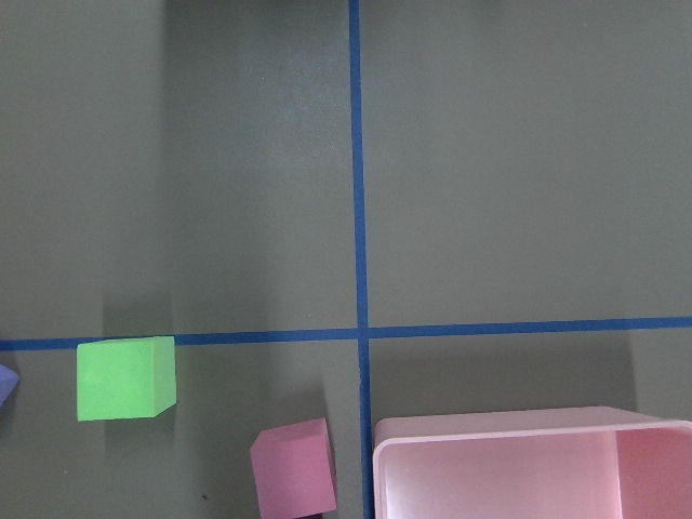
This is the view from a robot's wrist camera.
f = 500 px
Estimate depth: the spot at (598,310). 47.1 cm
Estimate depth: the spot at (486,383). 46.3 cm
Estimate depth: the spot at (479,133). 48.3 cm
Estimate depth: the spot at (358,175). 47.6 cm
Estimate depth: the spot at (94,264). 46.3 cm
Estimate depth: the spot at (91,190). 46.8 cm
